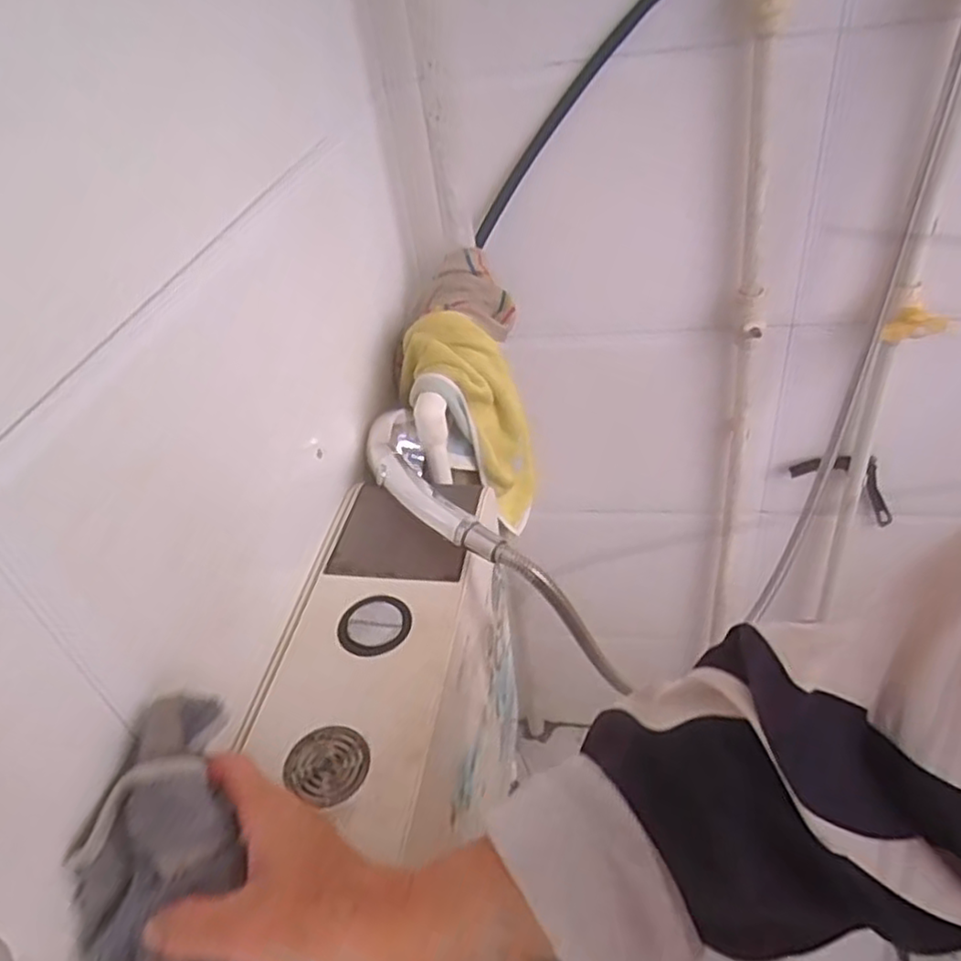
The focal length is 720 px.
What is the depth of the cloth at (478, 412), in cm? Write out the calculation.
Edges: (404, 332), (535, 494)
Actual size ~ 21.0 cm
Size in the image = sqrt((535 - 404)**2 + (494 - 332)**2) = 208 px
Distance = focal length * actual size / size in the image = 720 * 21.0 / 208 = 72.7 cm
